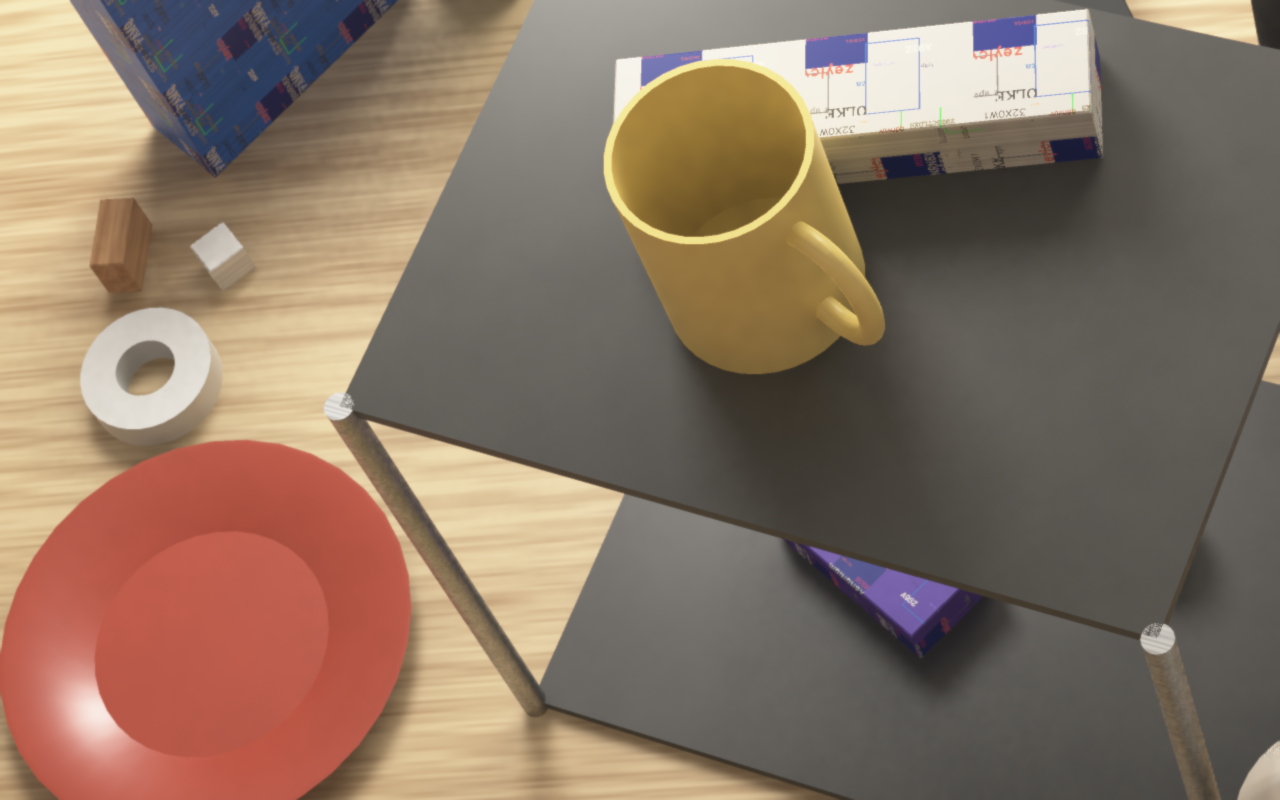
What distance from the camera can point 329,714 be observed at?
182.4cm

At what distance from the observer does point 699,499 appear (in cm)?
148.7

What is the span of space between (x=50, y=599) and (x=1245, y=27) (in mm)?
660

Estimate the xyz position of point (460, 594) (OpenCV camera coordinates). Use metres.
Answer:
(-0.080, 0.087, 1.691)

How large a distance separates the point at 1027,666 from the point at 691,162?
36.6 centimetres

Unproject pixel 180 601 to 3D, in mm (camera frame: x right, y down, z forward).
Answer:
(-228, 100, 1882)

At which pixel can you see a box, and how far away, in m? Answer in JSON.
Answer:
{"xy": [932, 93], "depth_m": 1.506}

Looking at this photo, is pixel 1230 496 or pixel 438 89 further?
pixel 438 89

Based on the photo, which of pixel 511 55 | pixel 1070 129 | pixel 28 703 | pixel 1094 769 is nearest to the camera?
pixel 1070 129

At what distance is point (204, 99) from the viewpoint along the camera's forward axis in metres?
1.957

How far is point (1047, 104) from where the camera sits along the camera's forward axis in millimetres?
1491

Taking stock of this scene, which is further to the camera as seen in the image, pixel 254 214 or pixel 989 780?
pixel 254 214

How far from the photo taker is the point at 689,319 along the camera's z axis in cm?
148.2

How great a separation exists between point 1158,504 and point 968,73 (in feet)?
0.635

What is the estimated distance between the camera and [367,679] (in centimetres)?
182.6

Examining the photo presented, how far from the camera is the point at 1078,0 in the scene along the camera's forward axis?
1860mm

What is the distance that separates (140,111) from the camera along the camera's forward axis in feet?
6.674

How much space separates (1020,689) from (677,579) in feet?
0.584
